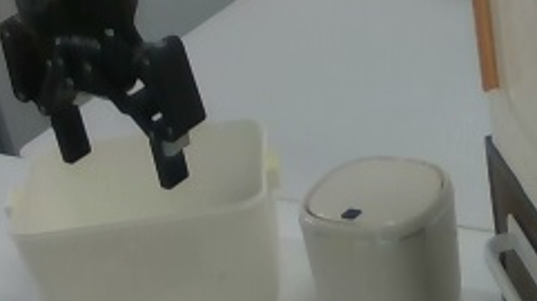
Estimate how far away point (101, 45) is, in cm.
84.9
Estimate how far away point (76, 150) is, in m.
0.943
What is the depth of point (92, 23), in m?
0.828
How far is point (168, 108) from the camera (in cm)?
84.5
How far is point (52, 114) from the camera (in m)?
0.920
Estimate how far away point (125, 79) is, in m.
0.860
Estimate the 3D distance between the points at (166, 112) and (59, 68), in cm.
8.3
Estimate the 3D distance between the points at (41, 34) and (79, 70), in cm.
4.6
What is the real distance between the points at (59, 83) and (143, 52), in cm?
8.8
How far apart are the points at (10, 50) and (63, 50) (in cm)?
5.3
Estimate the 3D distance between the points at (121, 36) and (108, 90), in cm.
3.7
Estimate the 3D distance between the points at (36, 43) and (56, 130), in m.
0.062
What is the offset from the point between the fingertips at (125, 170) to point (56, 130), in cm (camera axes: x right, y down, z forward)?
-4.7, -2.7, 0.0
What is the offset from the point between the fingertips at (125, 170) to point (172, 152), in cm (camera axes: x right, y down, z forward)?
4.1, -0.7, -4.8
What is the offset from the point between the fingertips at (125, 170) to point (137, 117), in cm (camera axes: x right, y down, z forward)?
2.0, -2.9, -5.8
